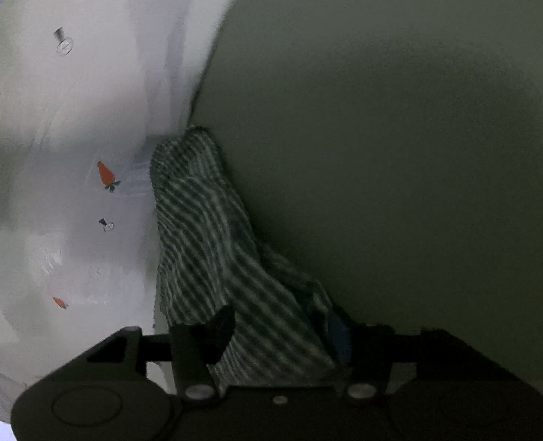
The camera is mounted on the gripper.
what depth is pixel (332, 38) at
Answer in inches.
Close to 7.8 inches.

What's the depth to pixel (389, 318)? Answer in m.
Pixel (389, 318) sits about 0.149 meters away.

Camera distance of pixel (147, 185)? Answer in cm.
Looks like 50.4 centimeters.

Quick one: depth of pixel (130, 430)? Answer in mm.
I'd say 36 millimeters.

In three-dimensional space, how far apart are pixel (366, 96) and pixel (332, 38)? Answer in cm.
Close to 7.7 centimeters.

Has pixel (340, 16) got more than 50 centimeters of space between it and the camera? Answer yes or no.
No.

